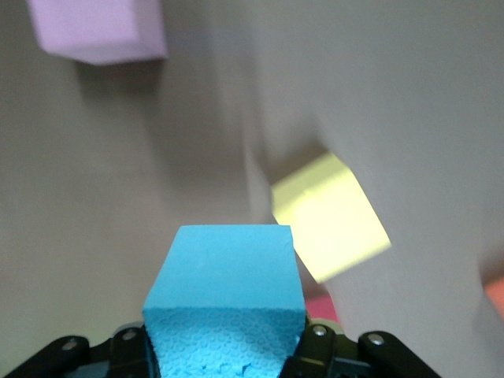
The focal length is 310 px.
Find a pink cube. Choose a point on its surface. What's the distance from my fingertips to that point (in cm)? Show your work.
Where the fingertips would meet: at (233, 301), depth ≈ 16.4 cm
Pink cube: at (95, 31), depth ≈ 17.6 cm
Forward = object depth - fingertip depth = 17.6 - 16.4 = 1.2 cm
Right of the fingertips ≈ -8.1 cm
Down from the fingertips ≈ -15.2 cm
Distance = √(forward² + right² + down²) = √(1.2² + (-8.1)² + (-15.2)²) = 17.3 cm
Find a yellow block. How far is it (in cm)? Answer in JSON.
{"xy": [339, 231], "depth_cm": 20.2}
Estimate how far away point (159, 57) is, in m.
0.232
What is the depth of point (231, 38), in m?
0.228
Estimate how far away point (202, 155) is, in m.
0.256
